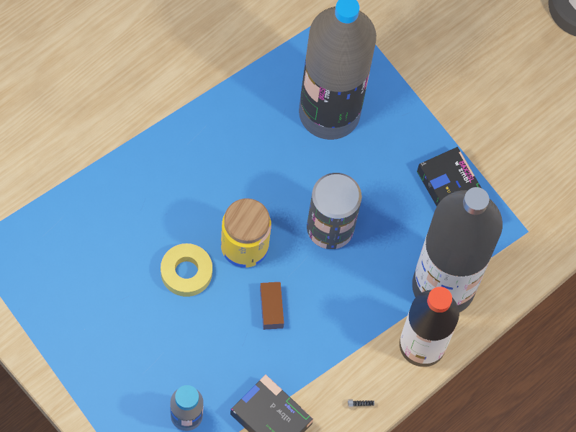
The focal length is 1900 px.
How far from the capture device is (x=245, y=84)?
2694 mm

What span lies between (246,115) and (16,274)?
39.6cm

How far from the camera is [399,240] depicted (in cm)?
261.8

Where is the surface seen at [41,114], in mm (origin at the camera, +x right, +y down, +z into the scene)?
(-346, -142, 2660)

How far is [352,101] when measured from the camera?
2.566 metres

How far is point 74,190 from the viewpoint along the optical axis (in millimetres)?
2620

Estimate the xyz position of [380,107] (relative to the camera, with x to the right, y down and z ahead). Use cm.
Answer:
(13.1, -15.4, 269.2)

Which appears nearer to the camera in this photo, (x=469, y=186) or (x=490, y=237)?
(x=490, y=237)

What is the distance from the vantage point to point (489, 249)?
7.773ft

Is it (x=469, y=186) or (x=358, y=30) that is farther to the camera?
(x=469, y=186)

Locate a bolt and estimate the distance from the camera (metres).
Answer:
[359,403], 2.518 metres

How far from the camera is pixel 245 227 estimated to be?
2.502 m

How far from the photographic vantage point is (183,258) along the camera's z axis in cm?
257.5

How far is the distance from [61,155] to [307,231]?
35.8cm

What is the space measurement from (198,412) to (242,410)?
68mm

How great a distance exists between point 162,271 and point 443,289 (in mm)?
403

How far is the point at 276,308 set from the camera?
8.361 ft

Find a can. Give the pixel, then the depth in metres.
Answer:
(333, 210), 2.497 metres

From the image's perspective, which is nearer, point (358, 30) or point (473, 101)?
point (358, 30)
